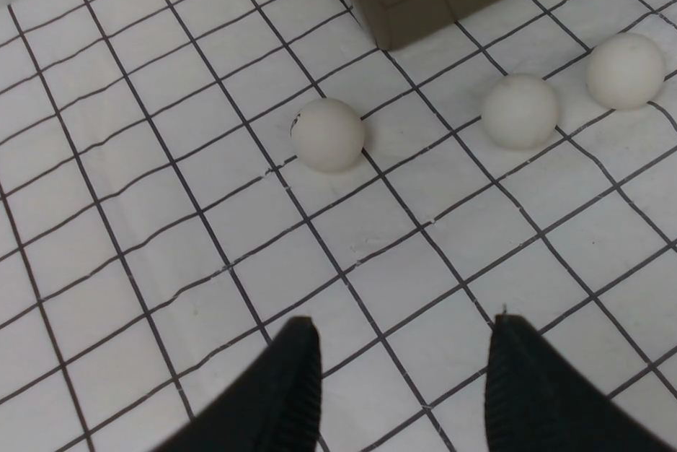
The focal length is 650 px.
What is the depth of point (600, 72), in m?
0.346
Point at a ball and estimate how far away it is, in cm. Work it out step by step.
Position in the image: (627, 70)
Opposite edges: (587, 71), (665, 71)
Size in the image = 665 − 587 = 78 px
Real size ≈ 3.9 cm
Depth = focal length × real size / size in the image = 650 × 3.9 / 78 = 32.5 cm
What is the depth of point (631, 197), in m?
0.336
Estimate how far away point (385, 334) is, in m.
0.316
